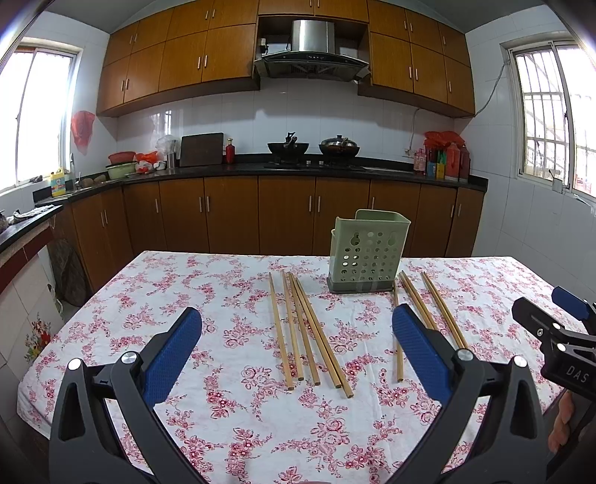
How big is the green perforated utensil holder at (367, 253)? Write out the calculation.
Physical size ≈ 15.9 cm
Edges: (364, 292), (372, 209)
Size in pixels = sqrt((372 - 364)^2 + (292 - 209)^2) = 83 px
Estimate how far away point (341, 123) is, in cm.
186.8
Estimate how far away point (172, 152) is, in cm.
182.4
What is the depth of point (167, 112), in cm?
175.0
